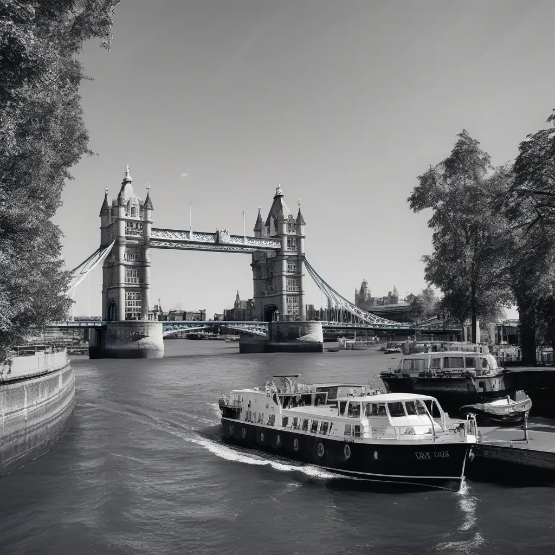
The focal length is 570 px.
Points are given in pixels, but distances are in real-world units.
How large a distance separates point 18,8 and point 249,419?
17.6 meters

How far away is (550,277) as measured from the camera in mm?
32406

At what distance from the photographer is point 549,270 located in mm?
31109

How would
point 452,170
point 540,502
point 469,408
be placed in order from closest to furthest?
point 540,502 < point 469,408 < point 452,170

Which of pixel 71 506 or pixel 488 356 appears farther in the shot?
pixel 488 356

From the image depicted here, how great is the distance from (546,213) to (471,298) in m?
9.27

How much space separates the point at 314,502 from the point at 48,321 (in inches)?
739

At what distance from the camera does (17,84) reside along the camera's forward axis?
59.7 ft

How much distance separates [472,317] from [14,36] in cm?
3288

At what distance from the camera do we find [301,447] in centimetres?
2159

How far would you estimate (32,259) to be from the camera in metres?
22.6

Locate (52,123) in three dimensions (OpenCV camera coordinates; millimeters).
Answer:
(-9154, -6261, 23219)

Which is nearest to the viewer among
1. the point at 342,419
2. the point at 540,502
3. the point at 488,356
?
the point at 540,502

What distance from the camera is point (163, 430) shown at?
28219 millimetres

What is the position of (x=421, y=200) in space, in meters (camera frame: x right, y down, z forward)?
(10.65, -5.66, 42.03)

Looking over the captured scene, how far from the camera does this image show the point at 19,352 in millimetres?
30000

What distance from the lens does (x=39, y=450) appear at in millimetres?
23562

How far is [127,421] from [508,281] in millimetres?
24208

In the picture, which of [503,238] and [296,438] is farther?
[503,238]

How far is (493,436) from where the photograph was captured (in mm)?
21484

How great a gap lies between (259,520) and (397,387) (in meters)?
17.3

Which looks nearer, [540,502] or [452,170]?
[540,502]

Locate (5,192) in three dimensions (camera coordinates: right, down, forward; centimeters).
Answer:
(-967, -304, 2027)
